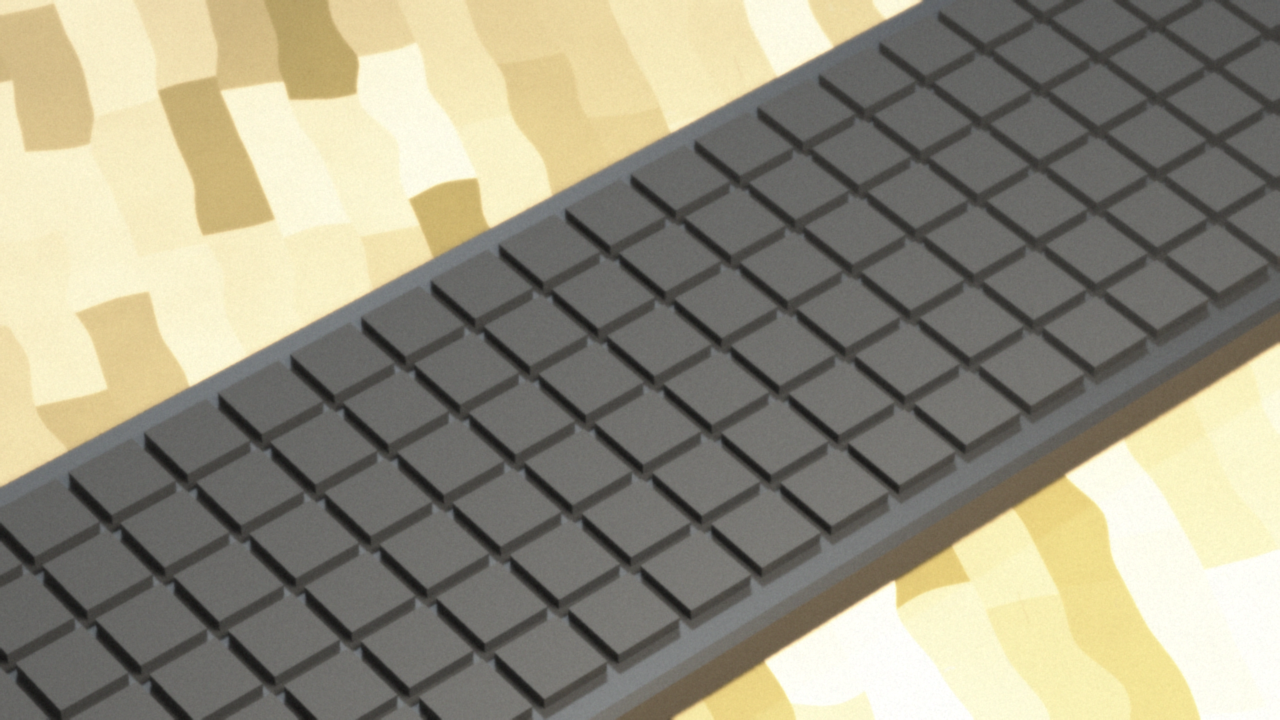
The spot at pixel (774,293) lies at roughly 88 cm from the camera.
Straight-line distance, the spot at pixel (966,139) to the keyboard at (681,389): 11 cm.
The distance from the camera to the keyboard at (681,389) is 86 cm.
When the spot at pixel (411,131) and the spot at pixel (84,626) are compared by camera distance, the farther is the spot at pixel (411,131).
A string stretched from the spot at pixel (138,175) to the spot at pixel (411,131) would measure 6 cm.
